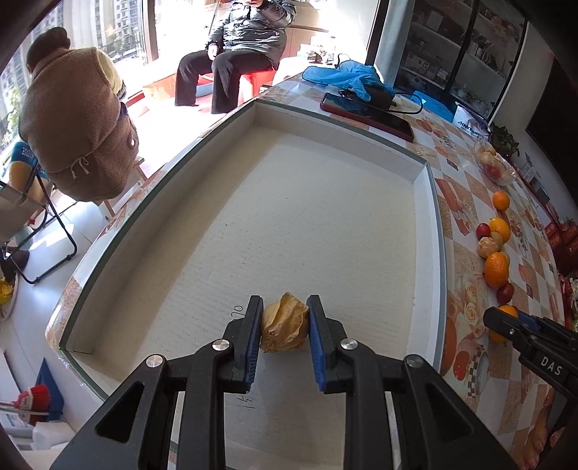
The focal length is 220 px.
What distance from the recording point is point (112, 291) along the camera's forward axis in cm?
12.1

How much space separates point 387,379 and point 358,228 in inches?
5.24

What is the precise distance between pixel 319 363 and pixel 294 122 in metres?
0.239

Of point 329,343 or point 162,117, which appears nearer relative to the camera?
point 329,343

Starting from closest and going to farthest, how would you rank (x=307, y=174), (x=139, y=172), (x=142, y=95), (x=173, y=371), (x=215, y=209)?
(x=173, y=371)
(x=215, y=209)
(x=307, y=174)
(x=139, y=172)
(x=142, y=95)

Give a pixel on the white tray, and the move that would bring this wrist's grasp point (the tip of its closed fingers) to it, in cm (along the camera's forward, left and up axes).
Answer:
[432,231], offset (2.8, -12.7, 4.7)

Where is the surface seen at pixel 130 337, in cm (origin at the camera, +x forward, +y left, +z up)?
(11.1, 10.0, -6.0)

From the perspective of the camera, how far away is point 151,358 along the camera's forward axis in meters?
0.062

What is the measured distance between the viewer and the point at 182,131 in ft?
3.809

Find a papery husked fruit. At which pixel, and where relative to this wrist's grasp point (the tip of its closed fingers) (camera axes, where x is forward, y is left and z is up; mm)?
(285, 328), offset (-29, -1, -4)

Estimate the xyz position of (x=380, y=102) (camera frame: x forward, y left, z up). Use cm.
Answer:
(31.9, -17.9, 26.7)

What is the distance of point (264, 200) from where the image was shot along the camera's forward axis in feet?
0.587

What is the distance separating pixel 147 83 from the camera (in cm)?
104.3

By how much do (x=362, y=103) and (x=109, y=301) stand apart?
17.45 inches

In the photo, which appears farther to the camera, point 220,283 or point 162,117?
point 162,117

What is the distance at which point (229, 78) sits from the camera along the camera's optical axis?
34.29 inches

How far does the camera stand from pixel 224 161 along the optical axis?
197 millimetres

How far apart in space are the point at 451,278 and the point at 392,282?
0.075 m

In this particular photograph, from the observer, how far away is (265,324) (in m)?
0.102
